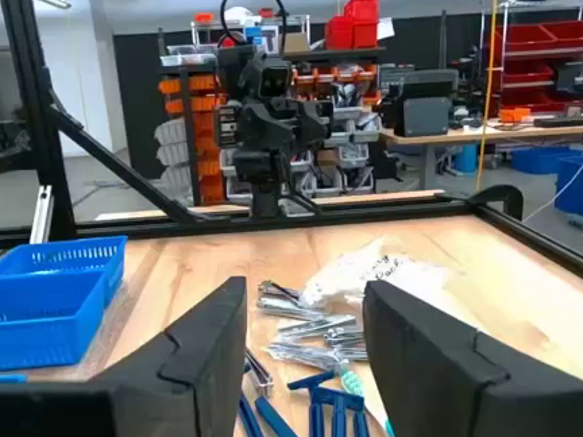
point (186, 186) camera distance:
2.831m
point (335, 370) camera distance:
0.393m
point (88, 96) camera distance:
4.564m
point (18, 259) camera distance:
0.557m
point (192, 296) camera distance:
0.537m
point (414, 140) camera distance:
2.106m
